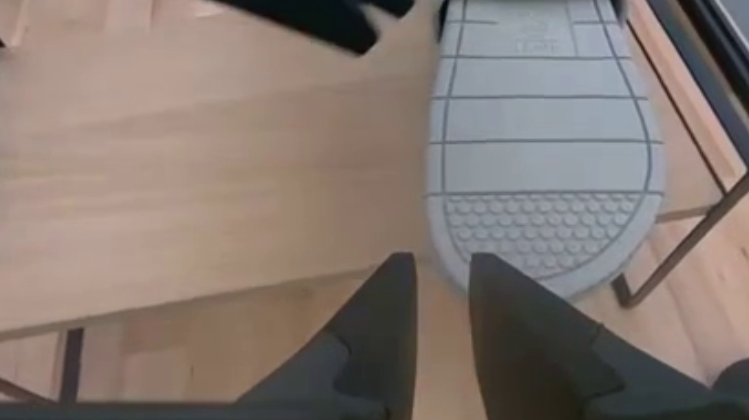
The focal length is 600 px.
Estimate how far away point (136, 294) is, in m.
0.288
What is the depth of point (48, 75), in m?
0.370
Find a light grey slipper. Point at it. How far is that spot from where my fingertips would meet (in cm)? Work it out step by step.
Where the fingertips would meet: at (453, 270), depth ≈ 10.9 cm
Light grey slipper: at (547, 163), depth ≈ 24.6 cm
Forward = object depth − fingertip depth = 24.6 − 10.9 = 13.7 cm
Right of the fingertips ≈ 5.2 cm
Down from the fingertips ≈ -2.1 cm
Distance = √(forward² + right² + down²) = √(13.7² + 5.2² + (-2.1)²) = 14.8 cm
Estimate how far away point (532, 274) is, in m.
0.223
